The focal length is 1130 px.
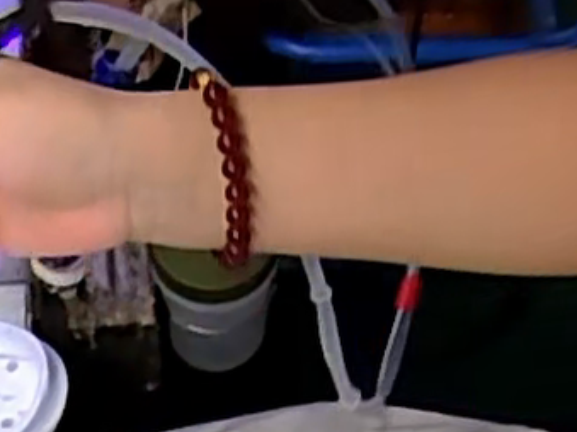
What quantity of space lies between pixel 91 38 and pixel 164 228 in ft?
1.626

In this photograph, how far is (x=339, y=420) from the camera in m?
0.573

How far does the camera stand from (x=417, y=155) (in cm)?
36.8

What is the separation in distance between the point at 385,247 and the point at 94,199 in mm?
102

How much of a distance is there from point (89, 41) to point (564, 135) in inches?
20.95

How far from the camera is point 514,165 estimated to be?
370mm

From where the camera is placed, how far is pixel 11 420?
0.516 metres

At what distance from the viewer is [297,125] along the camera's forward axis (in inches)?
14.38

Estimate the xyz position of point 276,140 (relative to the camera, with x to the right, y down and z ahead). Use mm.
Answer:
(-4, -24, 362)

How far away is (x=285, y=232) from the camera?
0.376 metres

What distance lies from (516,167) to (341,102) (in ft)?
0.193

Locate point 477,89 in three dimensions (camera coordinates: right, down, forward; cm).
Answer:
(6.0, -4.1, 37.7)

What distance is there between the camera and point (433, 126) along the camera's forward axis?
369mm

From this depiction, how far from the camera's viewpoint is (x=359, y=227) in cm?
37.9

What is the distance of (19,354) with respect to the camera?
1.735 ft

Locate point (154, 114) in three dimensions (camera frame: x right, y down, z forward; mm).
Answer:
(-41, -31, 347)
